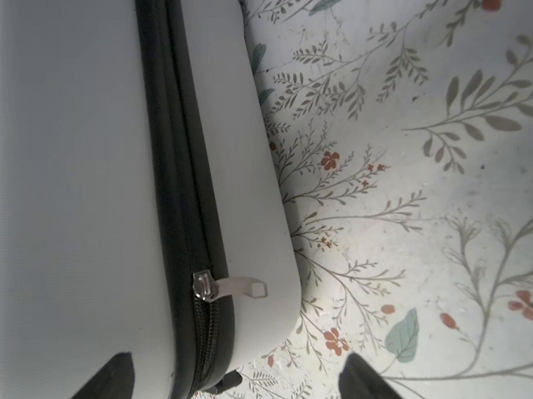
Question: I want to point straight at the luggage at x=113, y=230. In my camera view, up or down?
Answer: up

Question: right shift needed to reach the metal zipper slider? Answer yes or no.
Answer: no

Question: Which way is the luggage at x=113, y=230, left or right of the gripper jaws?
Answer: left

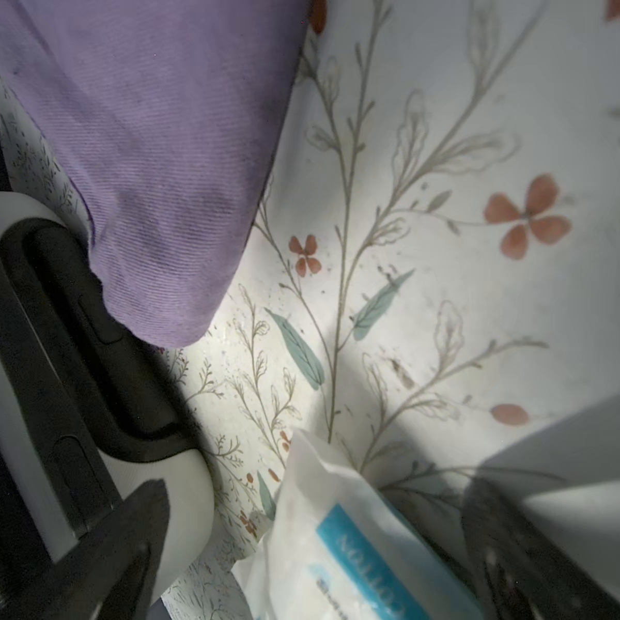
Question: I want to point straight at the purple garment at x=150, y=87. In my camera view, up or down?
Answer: up

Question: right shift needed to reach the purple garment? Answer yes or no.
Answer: no

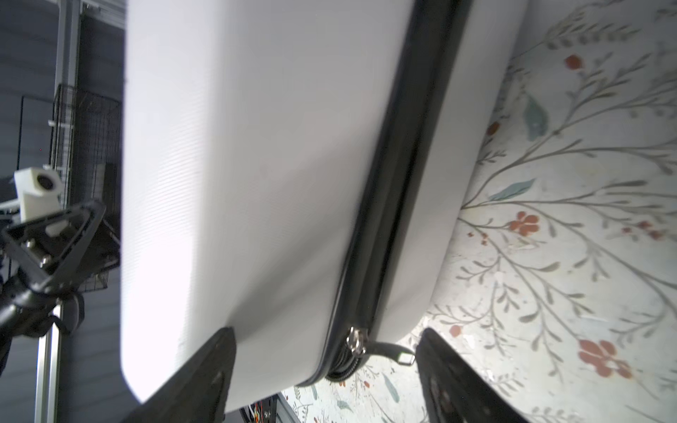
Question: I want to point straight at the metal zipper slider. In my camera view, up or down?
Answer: down

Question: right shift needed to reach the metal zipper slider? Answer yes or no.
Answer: yes

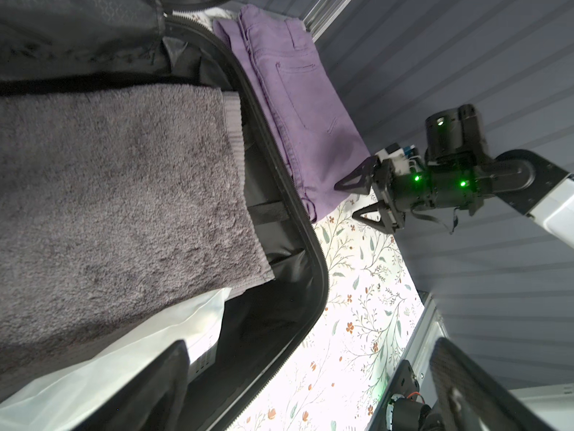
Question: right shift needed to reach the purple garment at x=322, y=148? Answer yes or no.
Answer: yes

